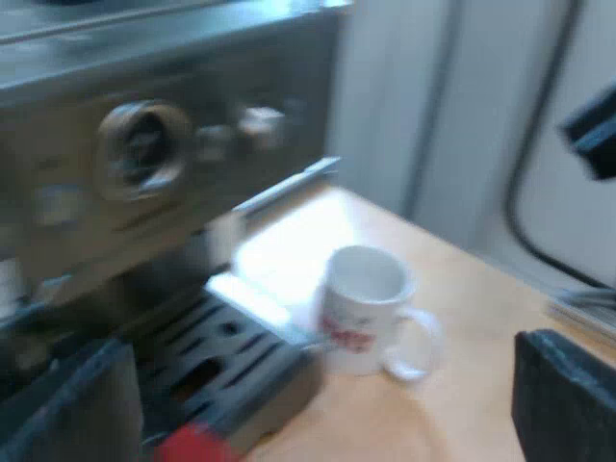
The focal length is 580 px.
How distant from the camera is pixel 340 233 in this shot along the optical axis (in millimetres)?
704

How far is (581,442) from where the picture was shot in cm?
9.2

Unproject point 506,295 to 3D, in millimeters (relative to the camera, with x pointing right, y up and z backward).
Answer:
(214, -56, -658)

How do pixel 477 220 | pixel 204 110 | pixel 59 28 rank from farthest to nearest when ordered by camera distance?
pixel 477 220
pixel 204 110
pixel 59 28

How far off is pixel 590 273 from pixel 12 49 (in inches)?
59.95

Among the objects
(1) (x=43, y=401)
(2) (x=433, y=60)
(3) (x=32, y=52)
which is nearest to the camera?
(1) (x=43, y=401)

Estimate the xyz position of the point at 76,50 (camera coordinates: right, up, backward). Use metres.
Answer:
(-0.089, 0.073, -0.219)

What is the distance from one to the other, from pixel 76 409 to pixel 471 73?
1.403m

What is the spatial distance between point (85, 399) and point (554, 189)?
1496 mm

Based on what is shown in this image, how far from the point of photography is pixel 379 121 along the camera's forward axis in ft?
5.034

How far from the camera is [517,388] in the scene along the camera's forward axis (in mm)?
117

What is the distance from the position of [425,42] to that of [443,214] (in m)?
0.471

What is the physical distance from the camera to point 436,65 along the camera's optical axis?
1382 millimetres

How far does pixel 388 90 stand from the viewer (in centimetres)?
147.5

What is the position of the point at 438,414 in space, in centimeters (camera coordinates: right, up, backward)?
(10.7, -14.8, -51.4)

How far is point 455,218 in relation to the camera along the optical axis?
5.268 ft

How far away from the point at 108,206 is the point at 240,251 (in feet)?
1.338

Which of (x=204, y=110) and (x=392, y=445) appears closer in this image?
(x=204, y=110)

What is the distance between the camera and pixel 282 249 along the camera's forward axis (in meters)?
0.663

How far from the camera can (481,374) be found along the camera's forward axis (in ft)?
1.829

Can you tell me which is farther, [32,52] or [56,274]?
[56,274]

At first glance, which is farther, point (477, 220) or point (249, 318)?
point (477, 220)

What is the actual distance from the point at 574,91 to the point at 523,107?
0.115 meters
